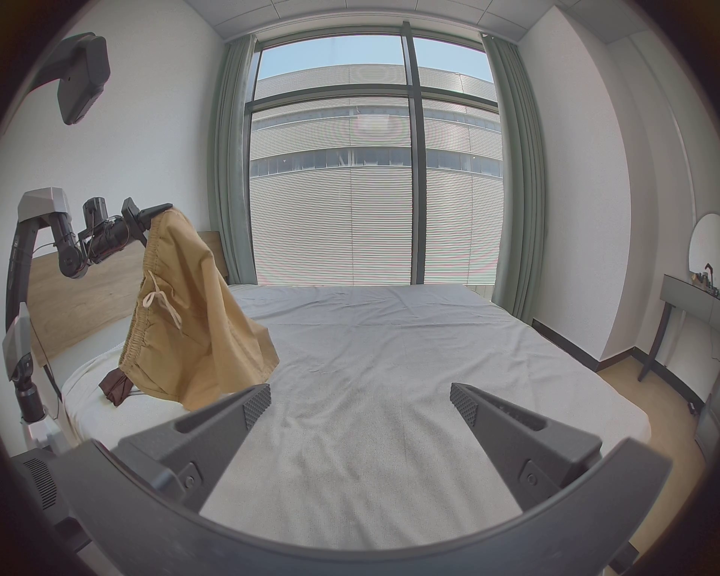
How far is the surface at (308, 241) from where the picture was taken?

Around 5.1 ft.

The surface at (248, 283) is further than the surface at (241, 187) by how much?

Around 0.8 ft.

Between the surface at (501, 389) and the surface at (408, 301), what's closest to the camera?

The surface at (501, 389).

What's nearer the camera in this picture, the surface at (503, 393) or the surface at (278, 264)?

The surface at (503, 393).

Can you measure the surface at (248, 283) to the surface at (408, 301)?

Around 4.3 ft.

In three-dimensional space, how far apart are the surface at (308, 241) and the surface at (241, 187)?

Around 2.3 ft.

